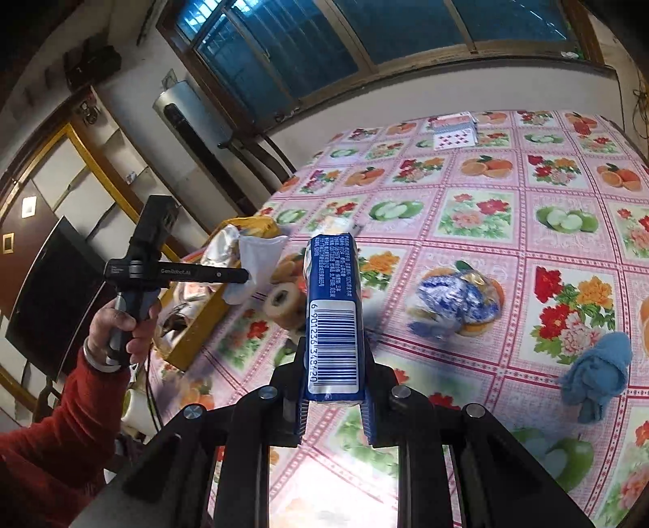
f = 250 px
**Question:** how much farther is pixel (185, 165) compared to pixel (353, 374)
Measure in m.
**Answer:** 1.766 m

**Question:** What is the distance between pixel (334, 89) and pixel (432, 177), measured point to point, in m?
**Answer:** 1.422 m

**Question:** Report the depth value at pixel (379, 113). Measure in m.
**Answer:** 1.195 m

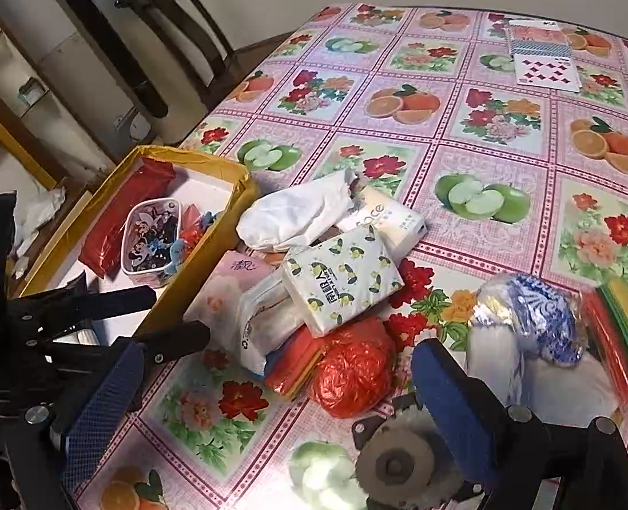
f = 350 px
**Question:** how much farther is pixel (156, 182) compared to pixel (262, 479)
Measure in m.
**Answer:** 0.190 m

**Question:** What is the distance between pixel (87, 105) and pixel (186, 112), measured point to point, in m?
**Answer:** 0.660 m

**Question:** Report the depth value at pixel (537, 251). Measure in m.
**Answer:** 0.238 m

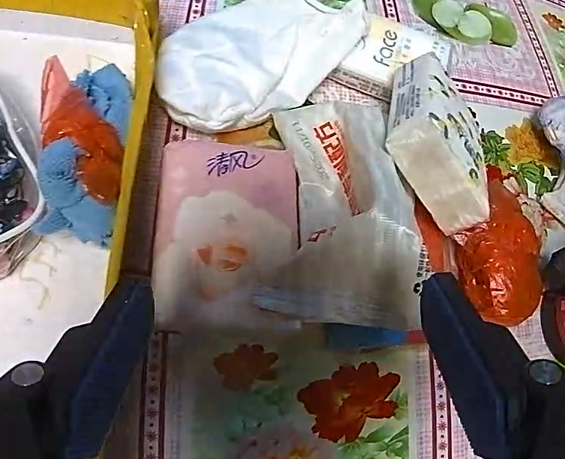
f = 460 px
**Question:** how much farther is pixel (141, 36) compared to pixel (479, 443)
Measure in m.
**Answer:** 0.103 m

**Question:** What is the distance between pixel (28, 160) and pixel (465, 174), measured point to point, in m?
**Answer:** 0.173 m

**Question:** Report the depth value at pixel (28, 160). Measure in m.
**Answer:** 0.165 m

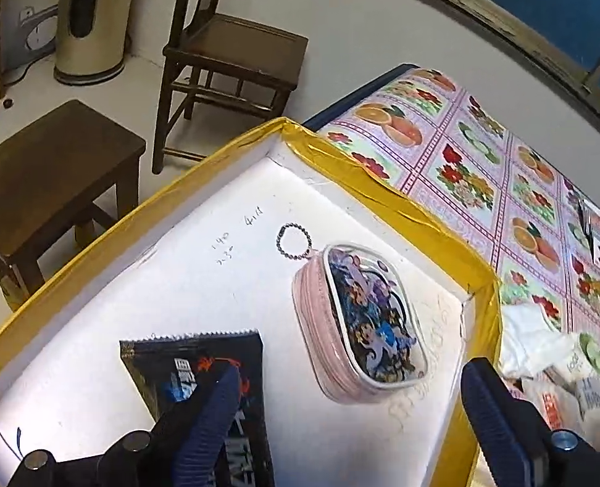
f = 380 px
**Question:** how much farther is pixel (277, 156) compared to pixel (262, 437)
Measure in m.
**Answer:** 0.158 m

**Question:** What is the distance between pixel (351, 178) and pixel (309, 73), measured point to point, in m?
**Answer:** 1.303 m

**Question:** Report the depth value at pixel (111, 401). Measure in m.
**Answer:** 0.166 m

